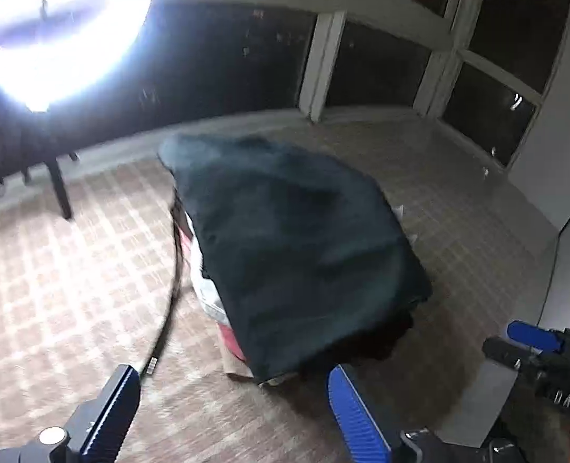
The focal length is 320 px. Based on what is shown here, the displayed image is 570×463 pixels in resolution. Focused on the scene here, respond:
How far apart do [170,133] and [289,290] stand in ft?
1.667

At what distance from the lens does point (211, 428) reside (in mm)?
265

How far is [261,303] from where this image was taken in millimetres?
282

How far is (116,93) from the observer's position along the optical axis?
20.58 inches

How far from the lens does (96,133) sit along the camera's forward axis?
546 mm

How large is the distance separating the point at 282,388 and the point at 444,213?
1.752 ft

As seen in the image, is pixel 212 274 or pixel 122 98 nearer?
pixel 212 274

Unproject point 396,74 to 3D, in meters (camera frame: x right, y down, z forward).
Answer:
(0.414, -0.572, 1.030)

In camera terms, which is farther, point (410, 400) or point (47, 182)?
point (47, 182)

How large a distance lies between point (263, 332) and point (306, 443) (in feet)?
0.423

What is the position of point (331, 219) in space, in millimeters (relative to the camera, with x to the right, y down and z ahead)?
(52, -14, 359)

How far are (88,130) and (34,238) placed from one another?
0.831 feet

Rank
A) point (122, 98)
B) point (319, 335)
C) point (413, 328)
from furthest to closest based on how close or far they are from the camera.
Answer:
point (122, 98) > point (413, 328) > point (319, 335)

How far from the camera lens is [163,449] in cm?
23.7

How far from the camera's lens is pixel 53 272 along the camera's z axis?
1.145 feet

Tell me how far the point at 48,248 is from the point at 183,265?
21.1cm

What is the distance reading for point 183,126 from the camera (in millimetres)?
676

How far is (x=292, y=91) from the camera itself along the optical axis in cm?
82.4

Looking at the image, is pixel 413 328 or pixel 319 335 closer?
pixel 319 335

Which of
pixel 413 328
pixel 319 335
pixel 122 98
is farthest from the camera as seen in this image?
pixel 122 98

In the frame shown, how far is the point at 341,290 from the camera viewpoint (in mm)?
311

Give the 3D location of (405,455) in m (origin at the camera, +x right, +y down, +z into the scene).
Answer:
(0.034, 0.055, 0.064)

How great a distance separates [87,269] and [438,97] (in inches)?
53.07
